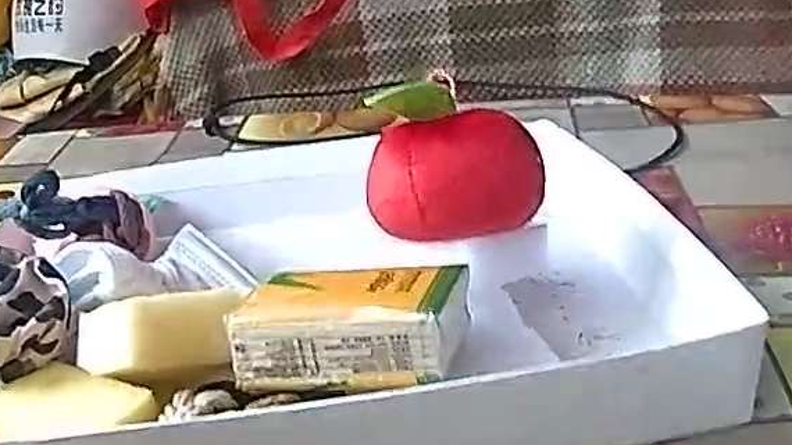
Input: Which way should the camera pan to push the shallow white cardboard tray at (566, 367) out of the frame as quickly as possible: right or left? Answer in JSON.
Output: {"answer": "left"}
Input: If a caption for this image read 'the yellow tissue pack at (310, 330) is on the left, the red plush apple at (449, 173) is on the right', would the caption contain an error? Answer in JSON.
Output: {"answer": "no"}
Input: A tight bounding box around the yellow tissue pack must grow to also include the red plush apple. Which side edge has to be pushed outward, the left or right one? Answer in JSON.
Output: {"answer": "right"}
